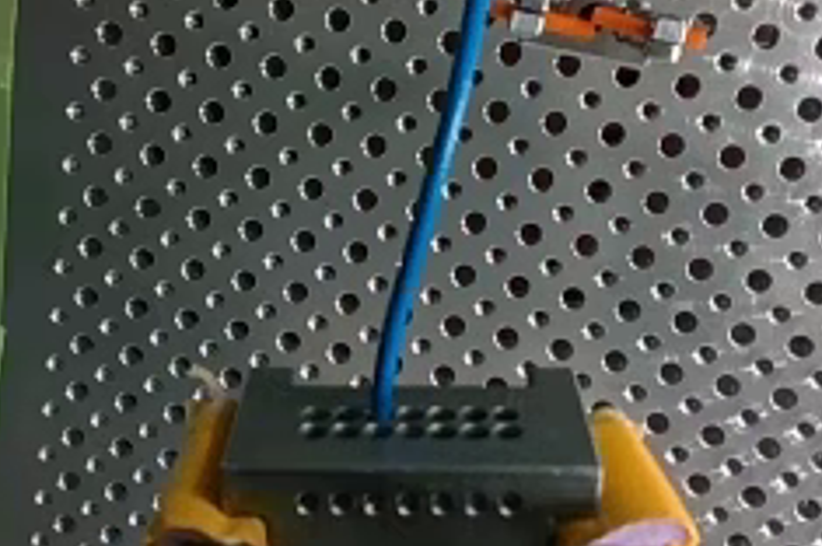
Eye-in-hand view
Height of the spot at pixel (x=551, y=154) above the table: 0.0 inches
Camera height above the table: 14.4 inches
